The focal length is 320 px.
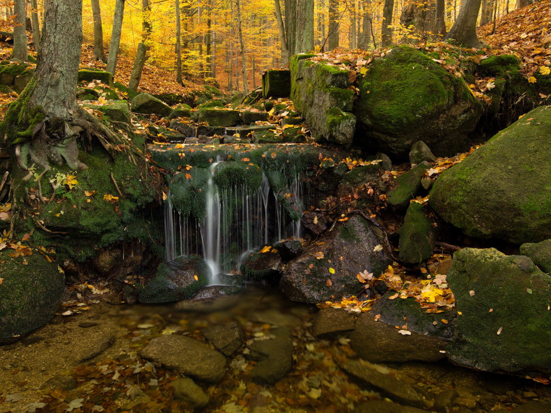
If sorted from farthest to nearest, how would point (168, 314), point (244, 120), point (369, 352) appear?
point (244, 120) → point (168, 314) → point (369, 352)

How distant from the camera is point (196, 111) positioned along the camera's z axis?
34.2ft

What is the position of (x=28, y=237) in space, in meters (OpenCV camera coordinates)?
(-3.62, 0.45, 4.65)

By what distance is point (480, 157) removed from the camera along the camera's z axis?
4.73 metres

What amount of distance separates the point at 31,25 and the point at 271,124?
15919mm

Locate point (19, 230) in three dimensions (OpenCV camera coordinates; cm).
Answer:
(-376, 35, 467)

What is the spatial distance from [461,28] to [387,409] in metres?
9.48

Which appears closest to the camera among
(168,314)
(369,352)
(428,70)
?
(369,352)

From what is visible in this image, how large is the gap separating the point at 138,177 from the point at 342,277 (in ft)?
13.1

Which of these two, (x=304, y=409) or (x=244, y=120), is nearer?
(x=304, y=409)

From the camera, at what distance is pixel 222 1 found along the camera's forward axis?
2098 centimetres

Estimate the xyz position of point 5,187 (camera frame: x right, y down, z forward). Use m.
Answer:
(-4.41, -0.31, 5.18)

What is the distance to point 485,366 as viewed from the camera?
3374 mm

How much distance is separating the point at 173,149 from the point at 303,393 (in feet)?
17.4

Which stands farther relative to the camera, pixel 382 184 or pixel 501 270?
pixel 382 184

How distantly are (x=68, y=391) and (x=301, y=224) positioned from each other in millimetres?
4498

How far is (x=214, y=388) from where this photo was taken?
11.1 ft

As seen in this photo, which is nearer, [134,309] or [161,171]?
[134,309]

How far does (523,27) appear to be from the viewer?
11.2 meters

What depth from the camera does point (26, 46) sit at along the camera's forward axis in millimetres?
11199

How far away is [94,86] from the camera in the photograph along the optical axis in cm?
944

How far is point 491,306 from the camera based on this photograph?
354 cm

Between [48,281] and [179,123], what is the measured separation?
18.4 feet
